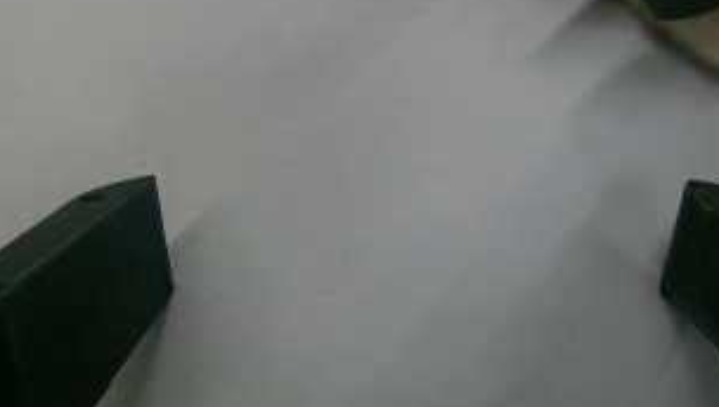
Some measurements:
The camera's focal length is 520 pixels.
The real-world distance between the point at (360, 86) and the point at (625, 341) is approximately 3 in.
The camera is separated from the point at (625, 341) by 4 in.
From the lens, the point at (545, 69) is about 5 in away.
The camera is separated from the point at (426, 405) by 3 in.
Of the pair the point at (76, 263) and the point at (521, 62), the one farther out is the point at (521, 62).
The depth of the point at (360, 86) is 5 in.
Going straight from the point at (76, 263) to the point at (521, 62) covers 4 in.
